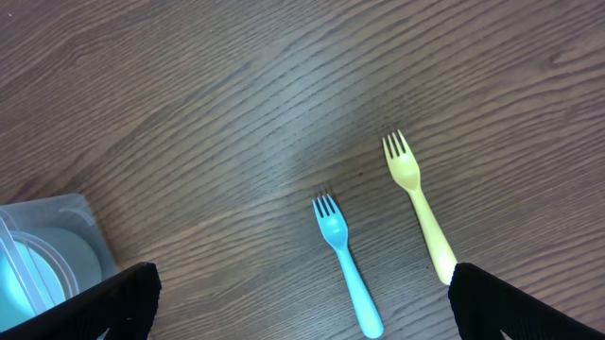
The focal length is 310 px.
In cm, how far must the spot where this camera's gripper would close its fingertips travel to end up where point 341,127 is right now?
21.2

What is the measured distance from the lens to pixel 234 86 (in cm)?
29.2

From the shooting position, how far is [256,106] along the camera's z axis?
0.962 feet

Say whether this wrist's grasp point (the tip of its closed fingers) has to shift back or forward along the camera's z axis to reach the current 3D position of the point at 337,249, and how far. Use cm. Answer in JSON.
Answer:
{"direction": "forward", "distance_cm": 20.0}

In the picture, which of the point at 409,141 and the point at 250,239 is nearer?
the point at 409,141

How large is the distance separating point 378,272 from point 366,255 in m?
0.02

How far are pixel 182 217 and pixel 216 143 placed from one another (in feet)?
0.28

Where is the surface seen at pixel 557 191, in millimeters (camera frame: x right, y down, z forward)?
(238, 21, 281)

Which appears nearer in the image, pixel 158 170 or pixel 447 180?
pixel 447 180

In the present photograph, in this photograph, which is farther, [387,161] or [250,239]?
[250,239]

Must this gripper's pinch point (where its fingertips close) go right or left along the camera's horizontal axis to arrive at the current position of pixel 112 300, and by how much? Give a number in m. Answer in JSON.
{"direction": "left", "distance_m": 0.045}

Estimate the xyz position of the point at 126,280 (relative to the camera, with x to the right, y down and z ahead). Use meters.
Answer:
(-0.046, 0.029, 0.080)

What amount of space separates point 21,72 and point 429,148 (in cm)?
41.1

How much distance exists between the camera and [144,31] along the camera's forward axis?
0.958 feet

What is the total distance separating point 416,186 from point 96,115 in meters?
0.32

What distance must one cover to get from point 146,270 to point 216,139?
222 mm

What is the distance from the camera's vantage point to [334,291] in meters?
0.31

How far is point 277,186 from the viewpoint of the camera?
302 mm

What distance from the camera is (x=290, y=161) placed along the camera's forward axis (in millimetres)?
298

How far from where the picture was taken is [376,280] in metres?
0.31

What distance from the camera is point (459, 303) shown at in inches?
3.51

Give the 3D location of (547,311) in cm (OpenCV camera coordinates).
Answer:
(5.1, 3.0, 6.3)

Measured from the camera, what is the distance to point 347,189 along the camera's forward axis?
0.973ft

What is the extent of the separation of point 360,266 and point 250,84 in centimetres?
20.8

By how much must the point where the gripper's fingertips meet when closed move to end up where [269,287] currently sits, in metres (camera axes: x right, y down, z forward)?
(-0.031, 0.088, 0.222)
